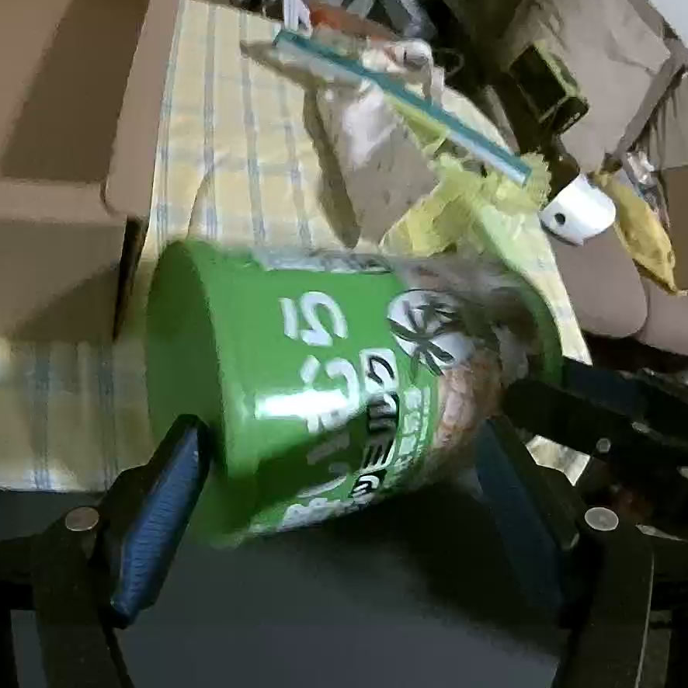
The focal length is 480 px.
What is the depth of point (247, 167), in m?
0.291
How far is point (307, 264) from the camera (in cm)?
14.0
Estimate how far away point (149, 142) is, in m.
0.142
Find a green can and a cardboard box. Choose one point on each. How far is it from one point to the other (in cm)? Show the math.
Green can: pixel (344, 379), depth ≈ 12.4 cm
Cardboard box: pixel (25, 109), depth ≈ 22.5 cm
Offset in the image plane ≈ 23.3 cm
Depth offset = 22.5 - 12.4 = 10.1 cm
Straight-line distance = √(offset in the image plane² + depth offset²) = √(23.3² + 10.1²) = 25.4 cm
